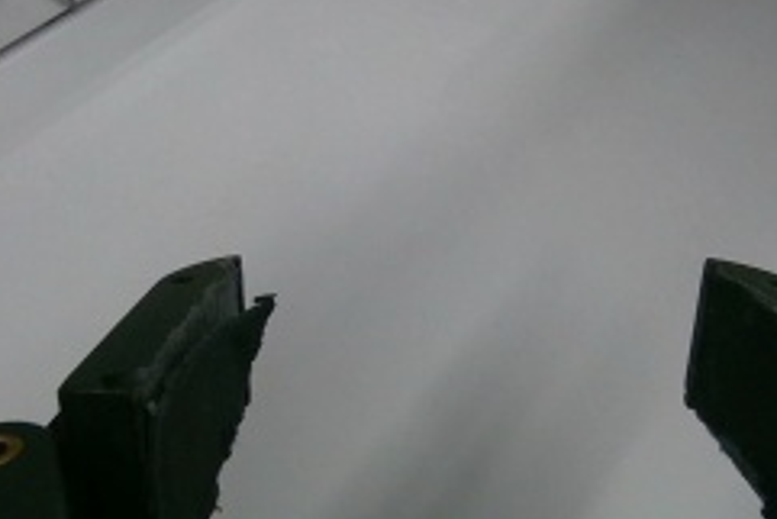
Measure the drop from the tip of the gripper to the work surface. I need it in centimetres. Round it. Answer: The tool tip's height over the work surface is 7 centimetres.
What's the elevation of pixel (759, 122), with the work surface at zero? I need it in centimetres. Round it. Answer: Relative to the work surface, the height of pixel (759, 122) is 0 centimetres.
